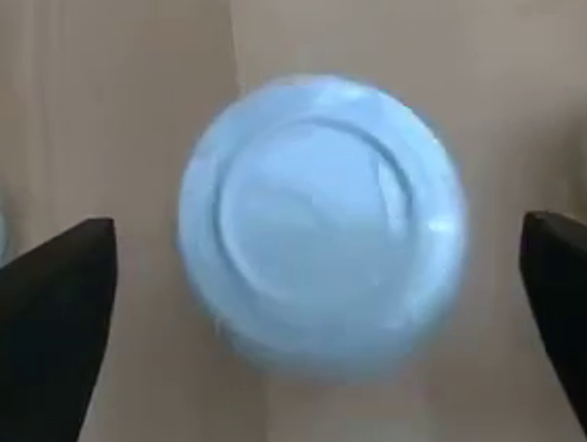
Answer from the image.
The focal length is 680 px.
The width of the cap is 4.3 cm.
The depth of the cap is 10.1 cm.
